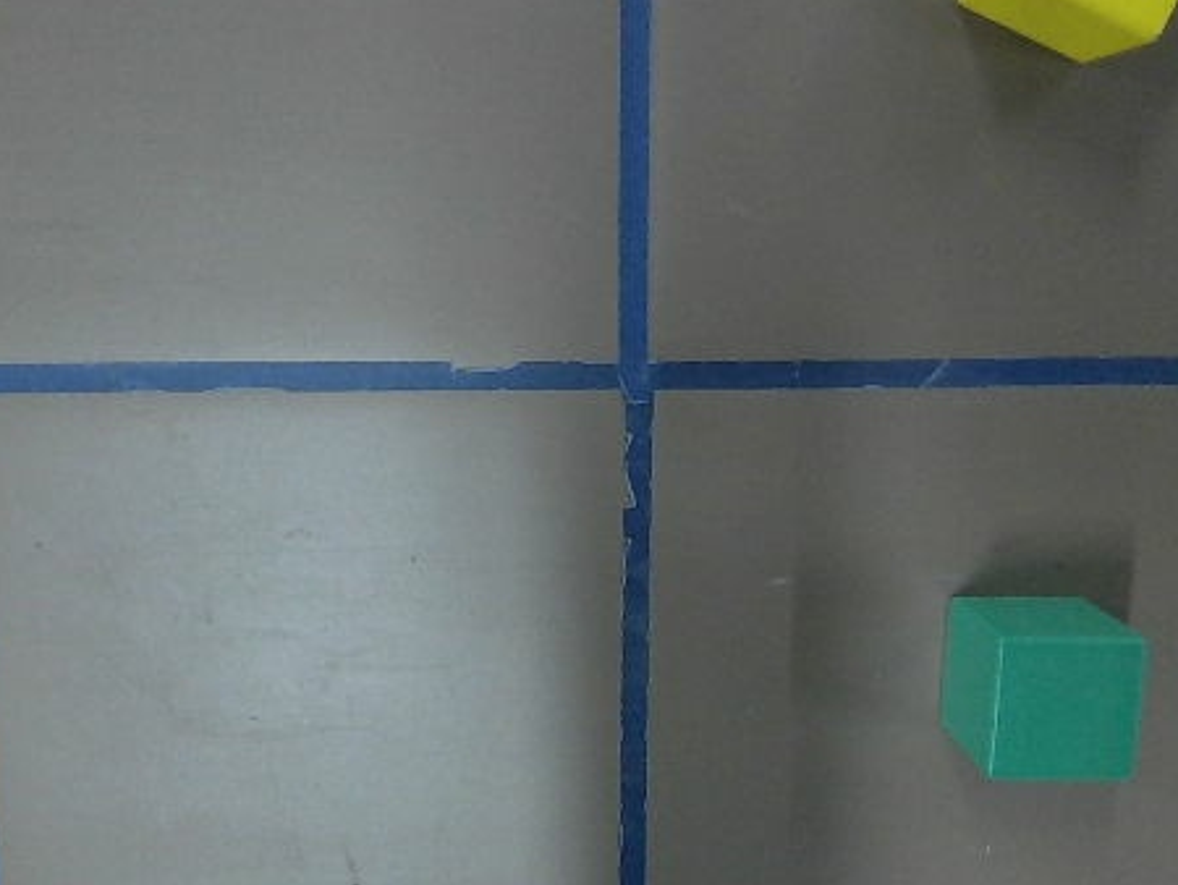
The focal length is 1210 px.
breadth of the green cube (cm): 6.5
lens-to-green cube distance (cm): 39.1
